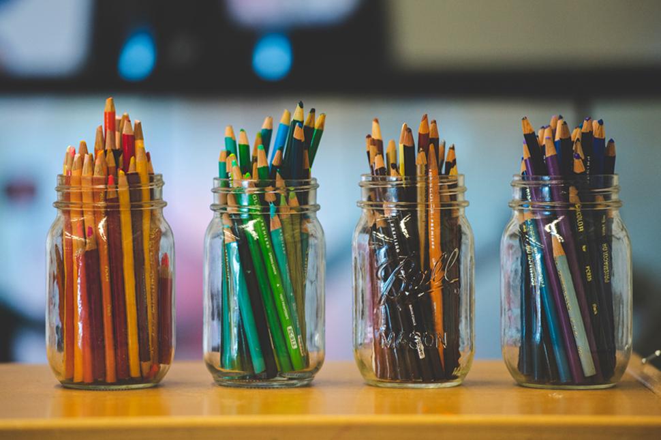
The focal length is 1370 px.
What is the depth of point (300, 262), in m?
0.830
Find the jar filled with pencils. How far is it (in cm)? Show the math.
Pixel: (109, 265)
Opposite edges: (109, 388), (111, 97)
Size in the image = √((111 - 109)² + (388 - 97)²) = 291 px
Real size ≈ 17.5 cm
Depth = focal length · real size / size in the image = 1370 · 17.5 / 291 = 82.4 cm
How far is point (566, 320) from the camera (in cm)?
80.6
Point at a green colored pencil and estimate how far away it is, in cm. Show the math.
Pixel: (262, 278)
Opposite edges: (234, 164), (285, 370)
Size in the image = √((285 - 234)² + (370 - 164)²) = 212 px
Real size ≈ 12.8 cm
Depth = focal length · real size / size in the image = 1370 · 12.8 / 212 = 82.7 cm
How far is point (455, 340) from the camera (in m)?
0.822
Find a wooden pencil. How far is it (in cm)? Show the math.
Pixel: (76, 265)
Opposite edges: (76, 154), (78, 381)
Size in the image = √((78 - 76)² + (381 - 154)²) = 227 px
Real size ≈ 13.6 cm
Depth = focal length · real size / size in the image = 1370 · 13.6 / 227 = 82.1 cm
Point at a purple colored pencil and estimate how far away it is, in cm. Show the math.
Pixel: (556, 281)
Opposite edges: (523, 146), (578, 381)
Size in the image = √((578 - 523)² + (381 - 146)²) = 241 px
Real size ≈ 14.3 cm
Depth = focal length · real size / size in the image = 1370 · 14.3 / 241 = 81.3 cm
